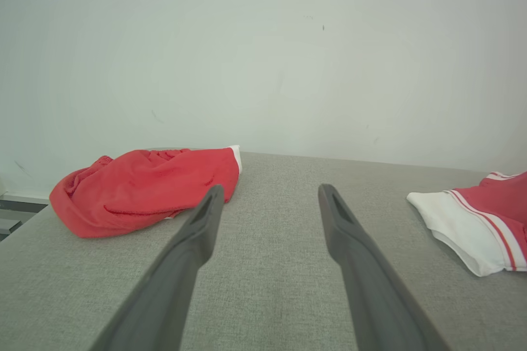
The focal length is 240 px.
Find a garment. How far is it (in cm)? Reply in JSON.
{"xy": [134, 189], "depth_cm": 27.8}
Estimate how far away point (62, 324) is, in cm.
17.9
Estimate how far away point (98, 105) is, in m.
0.61
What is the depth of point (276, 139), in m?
0.64
